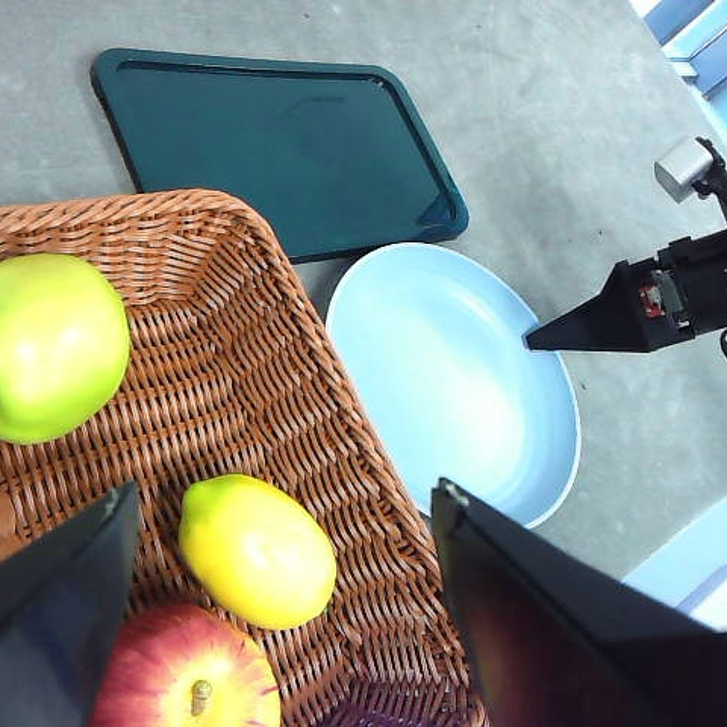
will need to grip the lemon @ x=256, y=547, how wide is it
5.4 cm
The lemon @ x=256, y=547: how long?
7.8 cm
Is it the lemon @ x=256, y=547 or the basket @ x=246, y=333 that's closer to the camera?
the lemon
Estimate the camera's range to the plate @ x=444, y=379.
47.5 cm
